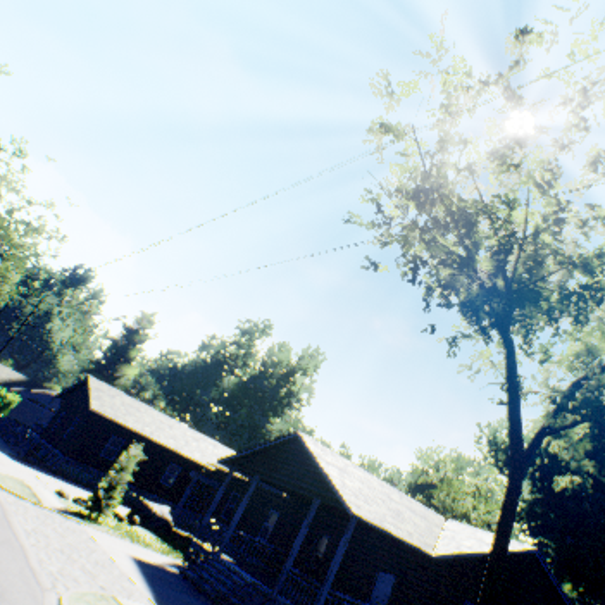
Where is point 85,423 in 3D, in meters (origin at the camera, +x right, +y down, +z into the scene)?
(-14.77, 8.50, 43.39)

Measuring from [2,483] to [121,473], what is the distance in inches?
194

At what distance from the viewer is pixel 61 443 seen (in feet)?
147

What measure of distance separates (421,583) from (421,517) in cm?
340

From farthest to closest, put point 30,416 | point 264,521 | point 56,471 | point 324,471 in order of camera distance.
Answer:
point 30,416 > point 56,471 > point 264,521 > point 324,471

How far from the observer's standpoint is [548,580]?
82.6ft

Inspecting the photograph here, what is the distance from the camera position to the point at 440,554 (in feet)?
69.2

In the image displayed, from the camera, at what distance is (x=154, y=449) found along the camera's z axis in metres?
45.6

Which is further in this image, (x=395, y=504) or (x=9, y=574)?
(x=395, y=504)

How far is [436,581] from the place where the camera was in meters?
21.7

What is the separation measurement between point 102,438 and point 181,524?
30.0ft

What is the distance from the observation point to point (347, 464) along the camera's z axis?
25062 millimetres

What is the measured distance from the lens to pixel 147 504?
112 feet

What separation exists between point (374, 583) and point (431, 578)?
3.14 metres

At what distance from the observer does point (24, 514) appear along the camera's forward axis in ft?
70.7

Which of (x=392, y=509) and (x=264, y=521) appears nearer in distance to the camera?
(x=392, y=509)

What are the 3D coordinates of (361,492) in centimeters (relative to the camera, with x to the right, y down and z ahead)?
(259, 750, 2224)

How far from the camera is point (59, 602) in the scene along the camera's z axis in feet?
44.4

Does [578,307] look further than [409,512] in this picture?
No

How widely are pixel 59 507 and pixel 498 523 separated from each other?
63.1ft

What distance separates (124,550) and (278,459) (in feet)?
21.9

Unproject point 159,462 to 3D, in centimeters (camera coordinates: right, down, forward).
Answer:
(-1023, 1219, 4574)

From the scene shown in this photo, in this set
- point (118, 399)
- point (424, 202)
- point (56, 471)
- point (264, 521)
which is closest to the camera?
point (424, 202)
